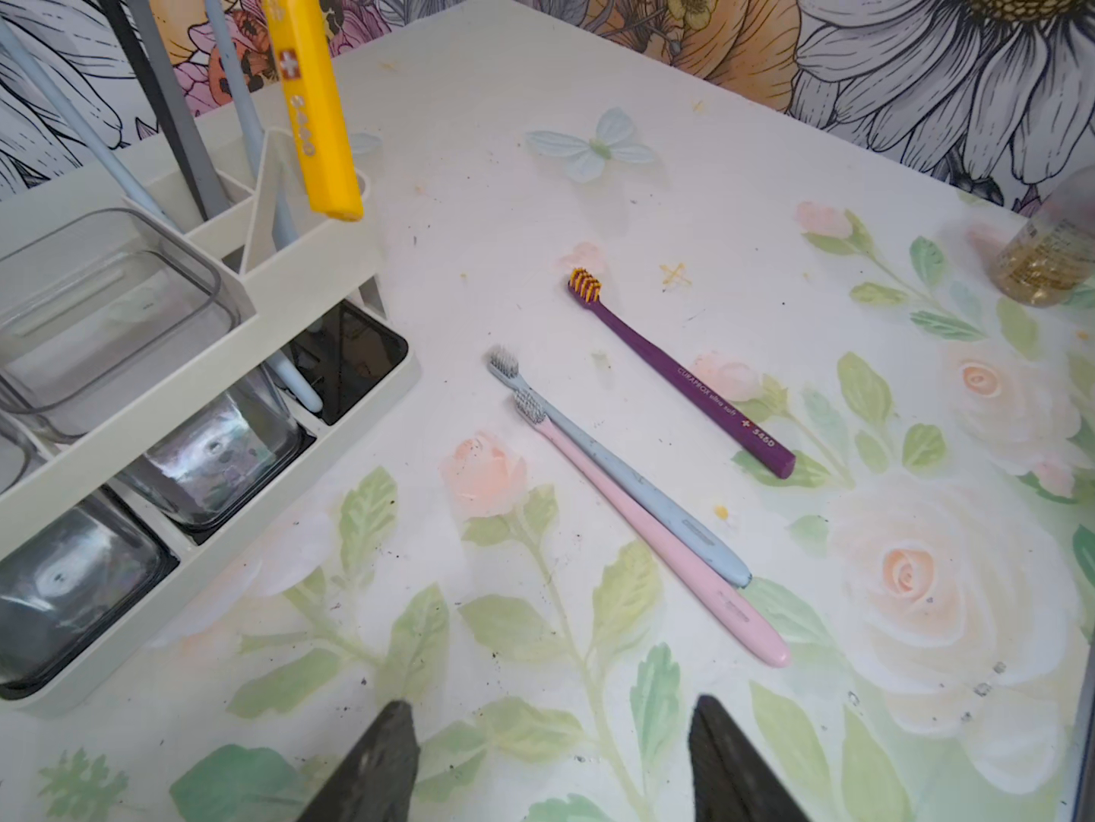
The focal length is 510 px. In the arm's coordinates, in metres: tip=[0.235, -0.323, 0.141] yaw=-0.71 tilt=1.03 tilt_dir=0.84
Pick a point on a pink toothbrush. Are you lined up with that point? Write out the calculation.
Pink toothbrush: at (662, 537)
Spot straight below the gripper: (545, 760)
Error right in the picture ≈ 0.058 m
Error up in the picture ≈ 0.092 m
Picture right, in the arm's axes = (cos(yaw), sin(yaw)) = (cos(-0.71), sin(-0.71)) = (0.758, -0.652)
Picture up, in the arm's axes = (-sin(yaw), cos(yaw)) = (0.652, 0.758)
Move = error right · picture right + error up · picture up = 0.058 · (0.758, -0.652) + 0.092 · (0.652, 0.758) = (0.104, 0.032) m
Goal = tip + move = (0.235, -0.323) + (0.104, 0.032) = (0.339, -0.291) m
Length of the move = √(0.104² + 0.032²) = 0.109 m
Lined up (within 0.02 m)? 0.109 ≥ 0.02, so no
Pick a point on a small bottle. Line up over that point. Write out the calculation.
Small bottle: at (1072, 220)
Spot straight below the gripper: (545, 760)
Error right in the picture ≈ 0.332 m
Error up in the picture ≈ 0.276 m
Picture right, in the arm's axes = (cos(yaw), sin(yaw)) = (cos(-0.71), sin(-0.71)) = (0.758, -0.652)
Picture up, in the arm's axes = (-sin(yaw), cos(yaw)) = (0.652, 0.758)
Move = error right · picture right + error up · picture up = 0.332 · (0.758, -0.652) + 0.276 · (0.652, 0.758) = (0.432, -0.007) m
Goal = tip + move = (0.235, -0.323) + (0.432, -0.007) = (0.667, -0.330) m
Length of the move = √(0.432² + (-0.007)²) = 0.432 m
Lined up to begin with (within 0.02 m)? 0.432 ≥ 0.02, so no
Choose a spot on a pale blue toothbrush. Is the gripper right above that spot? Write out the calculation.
Pale blue toothbrush: at (616, 464)
Spot straight below the gripper: (545, 760)
Error right in the picture ≈ 0.037 m
Error up in the picture ≈ 0.132 m
Picture right, in the arm's axes = (cos(yaw), sin(yaw)) = (cos(-0.71), sin(-0.71)) = (0.758, -0.652)
Picture up, in the arm's axes = (-sin(yaw), cos(yaw)) = (0.652, 0.758)
Move = error right · picture right + error up · picture up = 0.037 · (0.758, -0.652) + 0.132 · (0.652, 0.758) = (0.114, 0.076) m
Goal = tip + move = (0.235, -0.323) + (0.114, 0.076) = (0.349, -0.247) m
Length of the move = √(0.114² + 0.076²) = 0.137 m
Lined up (within 0.02 m)? 0.137 ≥ 0.02, so no
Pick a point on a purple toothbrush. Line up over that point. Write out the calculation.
Purple toothbrush: at (679, 370)
Spot straight below the gripper: (545, 760)
Error right in the picture ≈ 0.080 m
Error up in the picture ≈ 0.194 m
Picture right, in the arm's axes = (cos(yaw), sin(yaw)) = (cos(-0.71), sin(-0.71)) = (0.758, -0.652)
Picture up, in the arm's axes = (-sin(yaw), cos(yaw)) = (0.652, 0.758)
Move = error right · picture right + error up · picture up = 0.080 · (0.758, -0.652) + 0.194 · (0.652, 0.758) = (0.187, 0.095) m
Goal = tip + move = (0.235, -0.323) + (0.187, 0.095) = (0.422, -0.228) m
Length of the move = √(0.187² + 0.095²) = 0.210 m
Lined up to begin with (within 0.02 m)? 0.210 ≥ 0.02, so no
